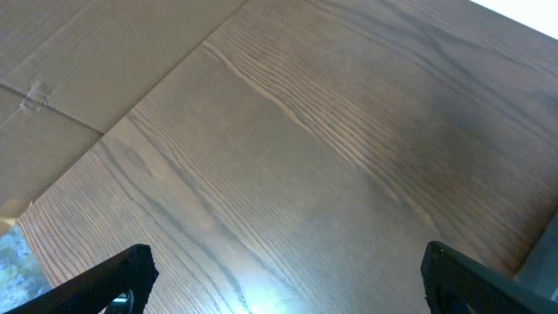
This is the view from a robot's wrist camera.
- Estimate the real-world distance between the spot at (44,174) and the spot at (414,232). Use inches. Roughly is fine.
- approx. 24 in
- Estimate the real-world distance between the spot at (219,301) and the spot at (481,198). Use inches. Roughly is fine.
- approx. 15 in
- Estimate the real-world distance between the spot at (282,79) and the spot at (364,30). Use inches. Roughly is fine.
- approx. 6 in
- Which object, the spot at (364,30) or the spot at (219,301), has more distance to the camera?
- the spot at (364,30)
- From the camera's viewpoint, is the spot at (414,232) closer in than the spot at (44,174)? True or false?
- true
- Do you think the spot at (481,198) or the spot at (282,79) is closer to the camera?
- the spot at (481,198)
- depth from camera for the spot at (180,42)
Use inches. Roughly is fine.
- approx. 20 in
